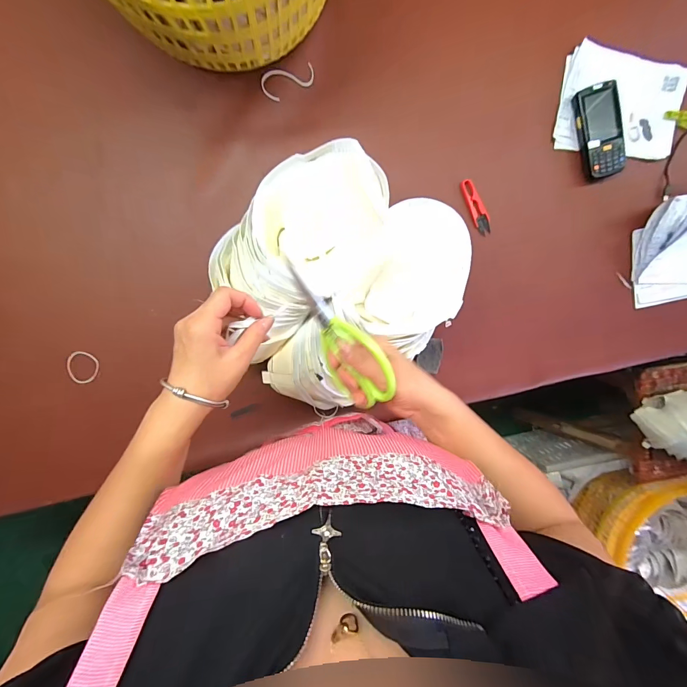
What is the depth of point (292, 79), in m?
0.54
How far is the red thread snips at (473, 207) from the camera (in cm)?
61.1
